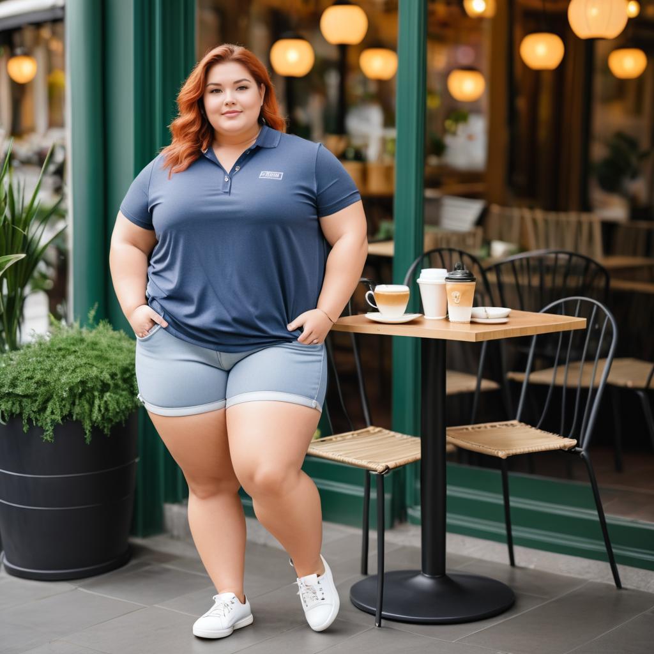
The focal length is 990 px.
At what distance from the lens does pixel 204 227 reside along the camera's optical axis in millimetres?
2678

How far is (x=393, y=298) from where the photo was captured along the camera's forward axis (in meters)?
2.89

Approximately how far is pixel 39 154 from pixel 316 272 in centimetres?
219

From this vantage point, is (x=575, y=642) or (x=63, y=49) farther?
(x=63, y=49)

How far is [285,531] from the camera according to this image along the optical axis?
279cm

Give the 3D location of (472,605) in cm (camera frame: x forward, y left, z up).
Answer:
(302, -44, -85)

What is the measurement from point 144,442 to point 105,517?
20.3 inches

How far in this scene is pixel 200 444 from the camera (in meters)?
2.80

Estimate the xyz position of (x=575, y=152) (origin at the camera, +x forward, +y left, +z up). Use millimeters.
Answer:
(9789, -2450, 1720)

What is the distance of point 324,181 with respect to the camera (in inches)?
108

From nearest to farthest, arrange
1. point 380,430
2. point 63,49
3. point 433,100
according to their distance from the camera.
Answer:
point 380,430 < point 63,49 < point 433,100

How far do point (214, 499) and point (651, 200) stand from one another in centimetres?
744

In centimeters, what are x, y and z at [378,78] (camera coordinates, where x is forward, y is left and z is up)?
(812, -42, 203)

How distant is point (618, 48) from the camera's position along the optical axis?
27.0 feet

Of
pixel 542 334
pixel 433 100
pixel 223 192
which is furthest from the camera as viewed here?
pixel 433 100

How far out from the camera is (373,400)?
15.3ft

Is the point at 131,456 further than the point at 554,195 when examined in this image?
No

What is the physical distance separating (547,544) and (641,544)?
338 mm

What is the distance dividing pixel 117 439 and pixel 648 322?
11.8 feet

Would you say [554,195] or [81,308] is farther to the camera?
[554,195]

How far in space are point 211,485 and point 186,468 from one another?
0.09m

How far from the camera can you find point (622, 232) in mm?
8492

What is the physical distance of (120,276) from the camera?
2910mm
